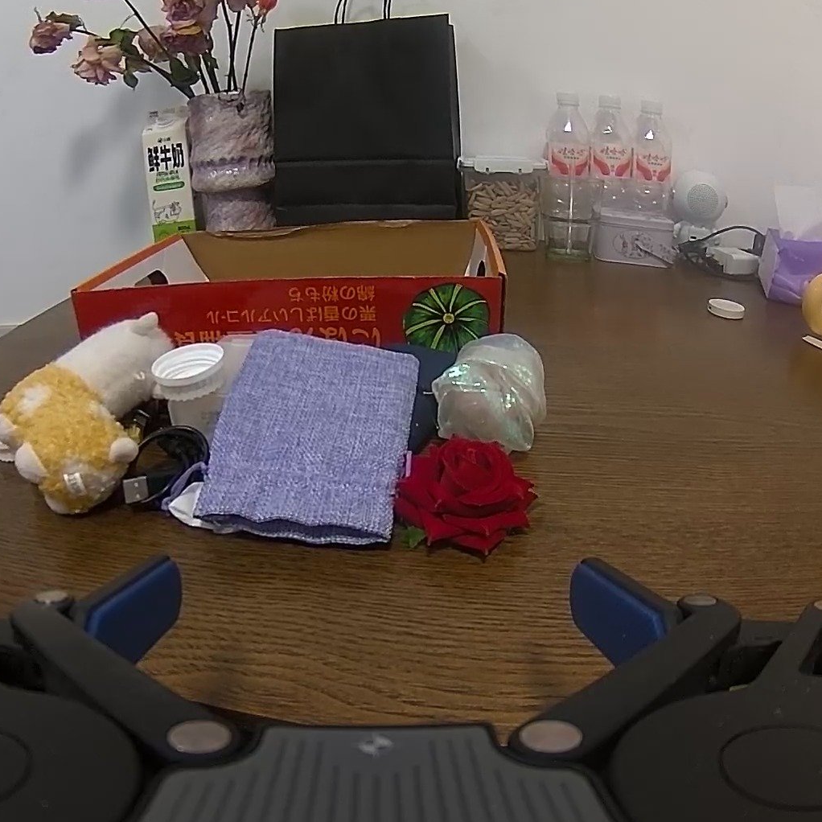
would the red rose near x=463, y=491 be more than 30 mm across Yes.
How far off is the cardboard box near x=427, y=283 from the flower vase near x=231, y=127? 542 mm.
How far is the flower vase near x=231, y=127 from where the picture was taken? 755 mm.
